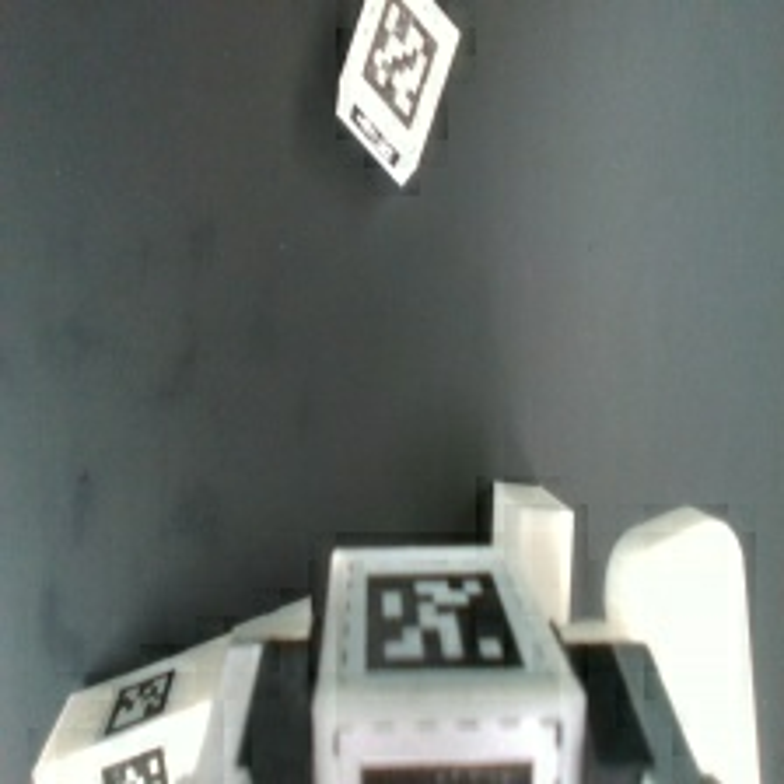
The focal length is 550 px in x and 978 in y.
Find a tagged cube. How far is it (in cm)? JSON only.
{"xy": [400, 54], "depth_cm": 18.8}
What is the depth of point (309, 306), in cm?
21.6
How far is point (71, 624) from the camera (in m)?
0.208
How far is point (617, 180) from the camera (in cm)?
23.2
